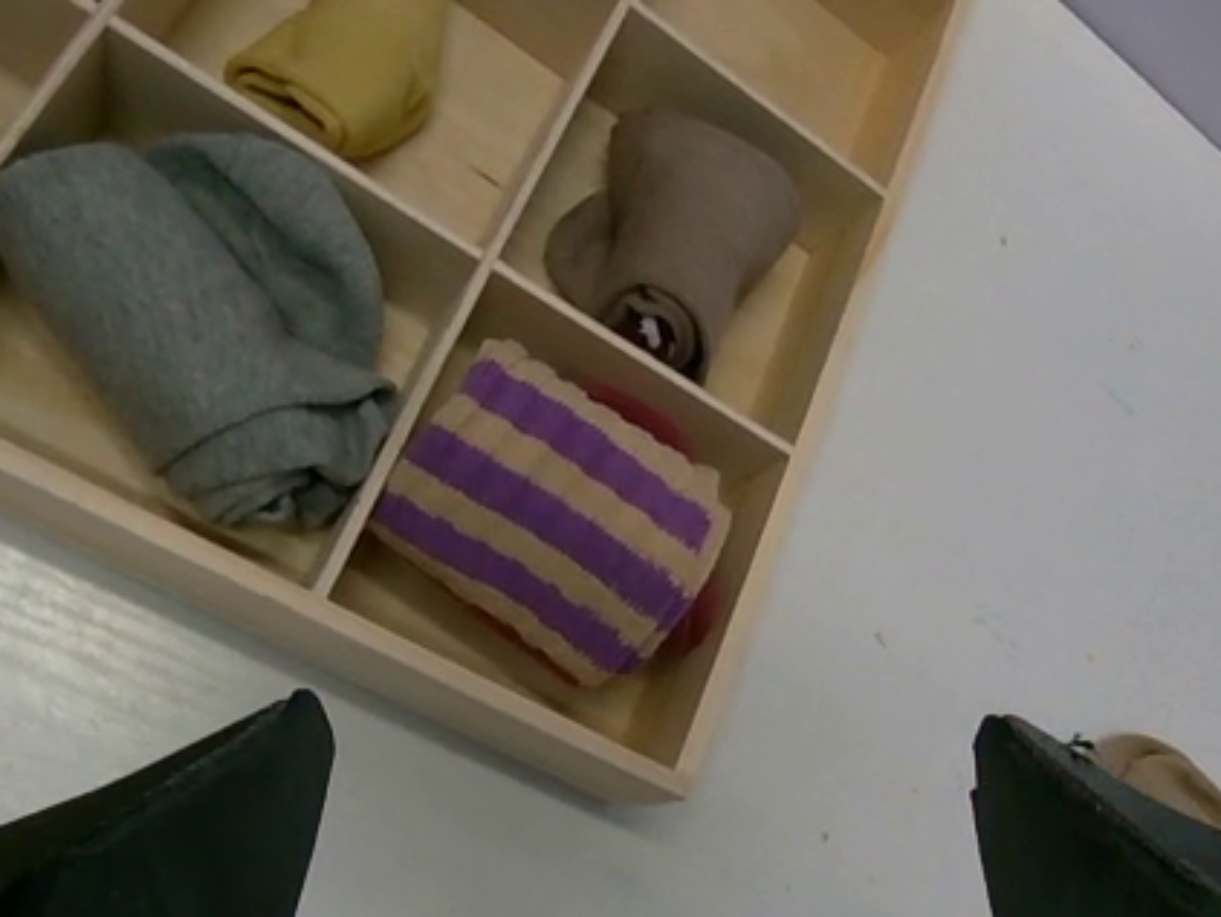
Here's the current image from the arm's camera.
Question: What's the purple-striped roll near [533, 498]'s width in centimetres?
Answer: My estimate is 8.5 cm.

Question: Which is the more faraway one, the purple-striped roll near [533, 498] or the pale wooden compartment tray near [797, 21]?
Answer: The more distant is the pale wooden compartment tray.

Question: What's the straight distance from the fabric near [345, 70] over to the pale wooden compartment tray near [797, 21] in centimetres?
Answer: 20.7 cm

